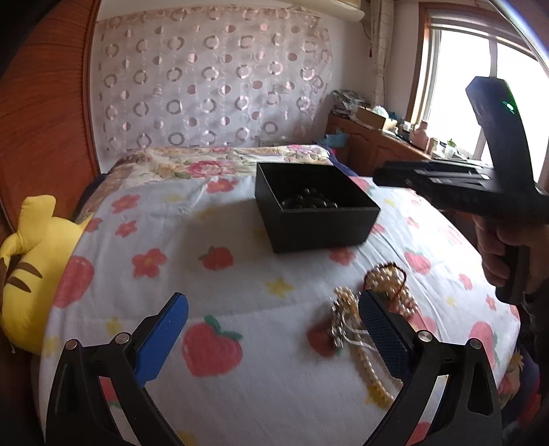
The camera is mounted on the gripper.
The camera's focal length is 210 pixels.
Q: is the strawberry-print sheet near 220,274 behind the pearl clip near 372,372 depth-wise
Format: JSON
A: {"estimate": true}
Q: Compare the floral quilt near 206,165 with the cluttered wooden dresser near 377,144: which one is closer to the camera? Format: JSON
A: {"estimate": "floral quilt"}
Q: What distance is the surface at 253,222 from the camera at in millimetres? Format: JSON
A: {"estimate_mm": 273}
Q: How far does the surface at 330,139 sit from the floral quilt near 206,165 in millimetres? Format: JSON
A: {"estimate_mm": 1203}
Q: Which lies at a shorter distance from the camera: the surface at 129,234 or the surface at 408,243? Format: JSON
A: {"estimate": "surface at 129,234"}
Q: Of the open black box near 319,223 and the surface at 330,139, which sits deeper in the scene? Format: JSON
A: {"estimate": "surface at 330,139"}
